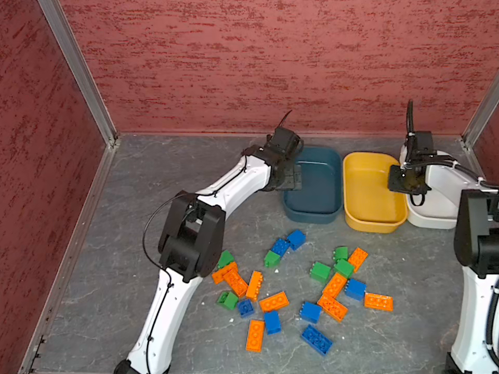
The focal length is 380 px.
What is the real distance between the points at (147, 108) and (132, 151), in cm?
14.6
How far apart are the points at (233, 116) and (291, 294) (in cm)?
59.3
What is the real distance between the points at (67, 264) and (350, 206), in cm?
78.9
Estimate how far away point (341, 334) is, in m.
0.85
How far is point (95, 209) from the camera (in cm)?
108.2
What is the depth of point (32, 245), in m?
0.88
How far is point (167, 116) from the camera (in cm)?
122.0
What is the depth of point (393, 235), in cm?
100.7
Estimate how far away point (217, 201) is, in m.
0.64
